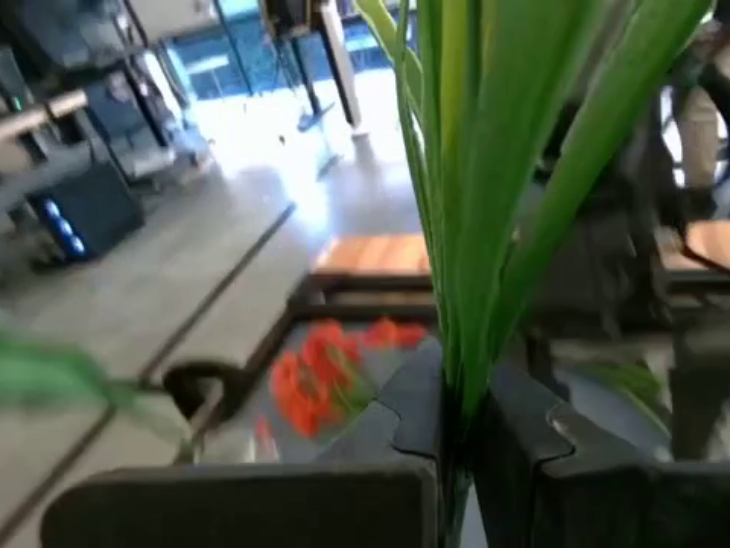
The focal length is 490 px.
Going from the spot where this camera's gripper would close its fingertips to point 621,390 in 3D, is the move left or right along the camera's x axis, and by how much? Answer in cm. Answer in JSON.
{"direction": "right", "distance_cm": 19.0}

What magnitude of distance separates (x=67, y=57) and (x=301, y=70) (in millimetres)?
1620

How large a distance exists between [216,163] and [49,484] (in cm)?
288.8

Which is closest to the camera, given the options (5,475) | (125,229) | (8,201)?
(5,475)

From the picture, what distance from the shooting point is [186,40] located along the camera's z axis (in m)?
4.229

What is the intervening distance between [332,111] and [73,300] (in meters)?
2.436

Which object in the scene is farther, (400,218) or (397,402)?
(400,218)

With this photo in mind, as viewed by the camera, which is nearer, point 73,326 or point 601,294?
point 601,294

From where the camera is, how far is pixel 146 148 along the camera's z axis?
4235 millimetres

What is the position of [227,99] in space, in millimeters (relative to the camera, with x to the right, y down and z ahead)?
(-1202, -1535, 4470)

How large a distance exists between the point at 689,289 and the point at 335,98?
4069mm

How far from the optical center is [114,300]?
260.1 centimetres

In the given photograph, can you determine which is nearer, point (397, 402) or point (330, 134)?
point (397, 402)

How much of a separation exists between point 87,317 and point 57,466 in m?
0.957

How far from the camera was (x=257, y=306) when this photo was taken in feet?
7.229

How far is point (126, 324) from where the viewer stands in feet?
7.767

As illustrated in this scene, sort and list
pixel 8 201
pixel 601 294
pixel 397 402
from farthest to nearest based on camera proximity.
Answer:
pixel 8 201
pixel 601 294
pixel 397 402

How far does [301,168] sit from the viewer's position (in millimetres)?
3509

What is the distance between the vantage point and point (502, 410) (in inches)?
2.79

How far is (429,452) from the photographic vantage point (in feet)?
0.196

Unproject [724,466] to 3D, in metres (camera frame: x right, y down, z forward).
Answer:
(0.026, 0.014, 0.033)

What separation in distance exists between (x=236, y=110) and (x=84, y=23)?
1.350 m

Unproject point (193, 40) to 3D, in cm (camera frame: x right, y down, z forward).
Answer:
(-140.9, -193.7, 422.3)

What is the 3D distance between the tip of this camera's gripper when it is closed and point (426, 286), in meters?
0.448

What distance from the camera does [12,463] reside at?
1.813m

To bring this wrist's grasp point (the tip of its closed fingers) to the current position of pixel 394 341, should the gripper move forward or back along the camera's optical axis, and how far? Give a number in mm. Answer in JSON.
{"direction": "forward", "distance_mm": 393}

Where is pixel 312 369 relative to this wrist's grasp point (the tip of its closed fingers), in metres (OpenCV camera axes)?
(-0.067, 0.066, 0.345)
